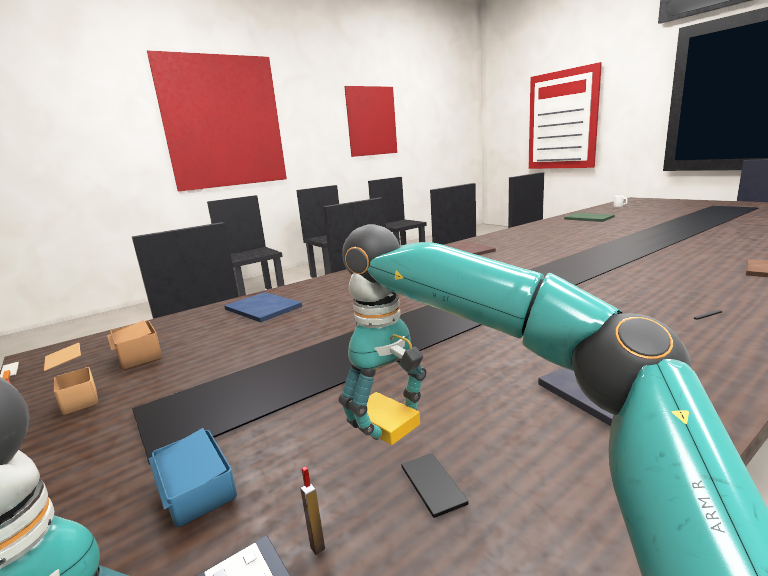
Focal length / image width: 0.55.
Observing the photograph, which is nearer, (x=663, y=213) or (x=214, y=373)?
(x=214, y=373)

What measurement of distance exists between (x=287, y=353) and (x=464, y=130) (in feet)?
21.28

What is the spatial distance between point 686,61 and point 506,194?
2947 mm

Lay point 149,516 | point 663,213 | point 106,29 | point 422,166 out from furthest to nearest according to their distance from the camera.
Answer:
point 422,166
point 106,29
point 663,213
point 149,516

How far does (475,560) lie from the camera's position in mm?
703

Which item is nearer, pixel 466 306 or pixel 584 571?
pixel 466 306

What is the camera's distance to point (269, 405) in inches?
46.48

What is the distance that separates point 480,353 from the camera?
139.0cm

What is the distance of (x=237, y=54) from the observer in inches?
191.37

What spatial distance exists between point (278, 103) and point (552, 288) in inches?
217.05

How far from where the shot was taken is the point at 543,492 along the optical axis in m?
0.83

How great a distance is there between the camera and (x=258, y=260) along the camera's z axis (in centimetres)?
435.3

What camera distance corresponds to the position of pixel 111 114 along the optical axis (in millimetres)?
4296

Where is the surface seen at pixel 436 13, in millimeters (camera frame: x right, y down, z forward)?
(769, -4022, 6317)

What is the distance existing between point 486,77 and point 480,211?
2172mm

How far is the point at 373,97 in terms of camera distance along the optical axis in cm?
596.3

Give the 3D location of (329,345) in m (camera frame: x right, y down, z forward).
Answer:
(-0.192, 0.203, 1.520)

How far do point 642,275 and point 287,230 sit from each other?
4448 millimetres

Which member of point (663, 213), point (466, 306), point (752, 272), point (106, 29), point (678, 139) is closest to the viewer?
point (466, 306)

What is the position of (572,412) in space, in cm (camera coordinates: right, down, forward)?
(46.2, 30.5, 105.7)

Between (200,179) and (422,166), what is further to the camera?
(422,166)

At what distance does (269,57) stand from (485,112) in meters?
3.71

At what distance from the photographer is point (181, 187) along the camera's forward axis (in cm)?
478.1
